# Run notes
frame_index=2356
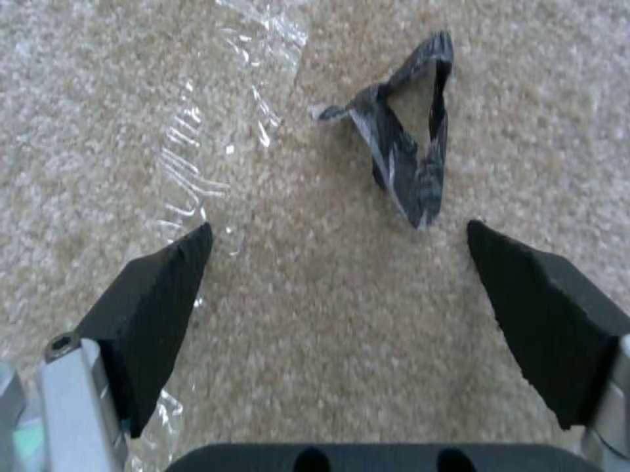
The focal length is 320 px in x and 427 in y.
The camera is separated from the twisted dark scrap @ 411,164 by 13.0 cm.
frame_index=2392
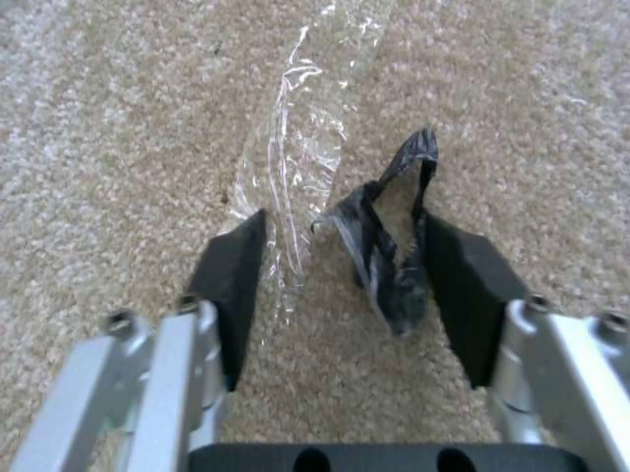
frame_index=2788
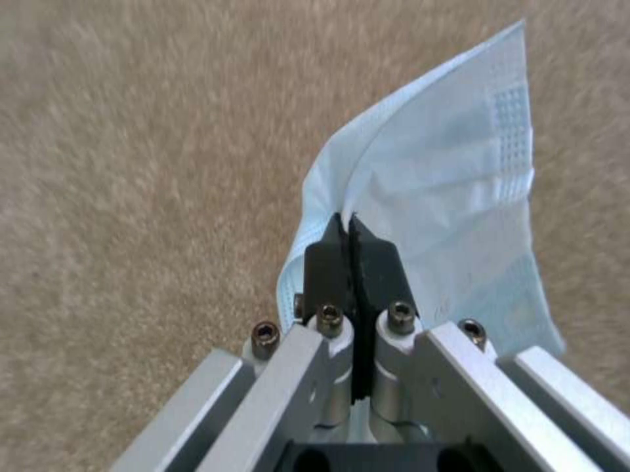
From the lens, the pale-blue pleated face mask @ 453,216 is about 17.8 cm away.
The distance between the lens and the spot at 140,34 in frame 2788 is 28.8 cm.
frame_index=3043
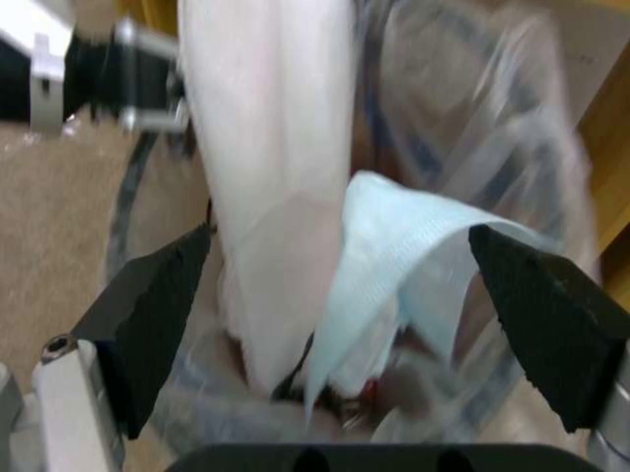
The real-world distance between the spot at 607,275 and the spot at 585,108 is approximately 44.3 cm.
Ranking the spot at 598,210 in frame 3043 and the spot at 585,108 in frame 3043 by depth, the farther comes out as the spot at 585,108 in frame 3043.
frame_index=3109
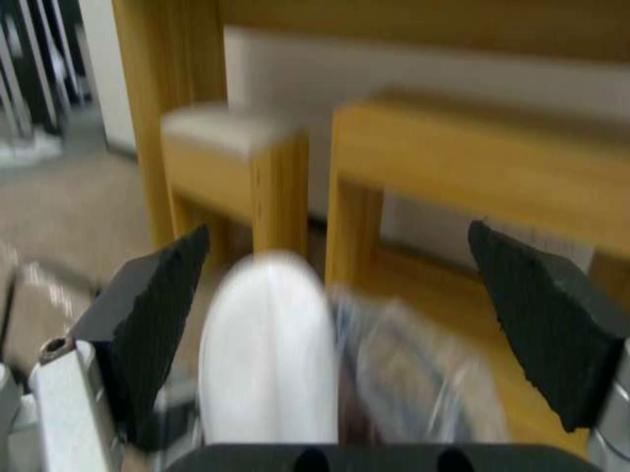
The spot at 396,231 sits 117.4 cm from the camera.
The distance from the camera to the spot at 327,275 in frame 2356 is 12.8 cm.
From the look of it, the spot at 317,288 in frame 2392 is 12.7 cm from the camera.
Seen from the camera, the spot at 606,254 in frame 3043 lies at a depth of 65.8 cm.
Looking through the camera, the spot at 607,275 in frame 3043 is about 64.8 cm away.
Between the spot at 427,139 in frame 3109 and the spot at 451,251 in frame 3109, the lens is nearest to the spot at 427,139 in frame 3109.
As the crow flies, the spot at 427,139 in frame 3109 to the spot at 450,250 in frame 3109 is 62.5 cm.
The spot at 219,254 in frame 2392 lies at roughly 9.3 cm from the camera.
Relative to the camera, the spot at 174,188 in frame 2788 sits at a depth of 22.2 cm.
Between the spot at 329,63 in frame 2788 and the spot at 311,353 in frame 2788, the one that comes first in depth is the spot at 311,353 in frame 2788.
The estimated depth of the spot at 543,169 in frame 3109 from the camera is 48.5 cm.
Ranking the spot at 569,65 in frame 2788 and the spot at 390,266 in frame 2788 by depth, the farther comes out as the spot at 569,65 in frame 2788.
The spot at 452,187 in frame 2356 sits 13.1 cm from the camera.
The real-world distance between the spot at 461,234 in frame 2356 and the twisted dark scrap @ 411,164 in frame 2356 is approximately 2.9 cm.
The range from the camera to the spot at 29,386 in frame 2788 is 18.1 cm.
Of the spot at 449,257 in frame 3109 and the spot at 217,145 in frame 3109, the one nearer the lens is the spot at 217,145 in frame 3109.
